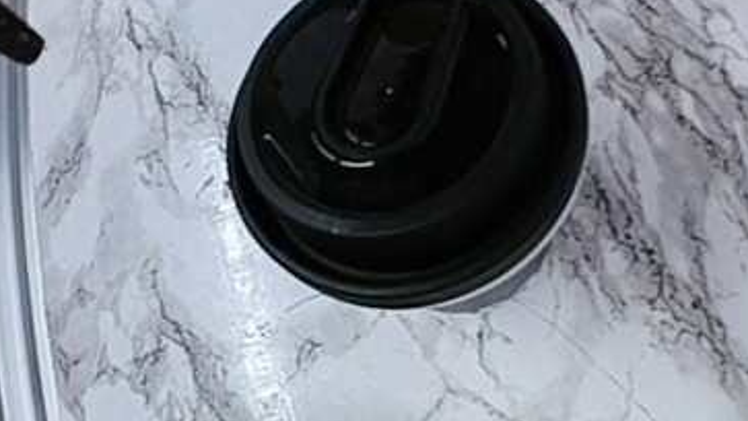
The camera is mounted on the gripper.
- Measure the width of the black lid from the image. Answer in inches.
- Close to 3.4 inches.
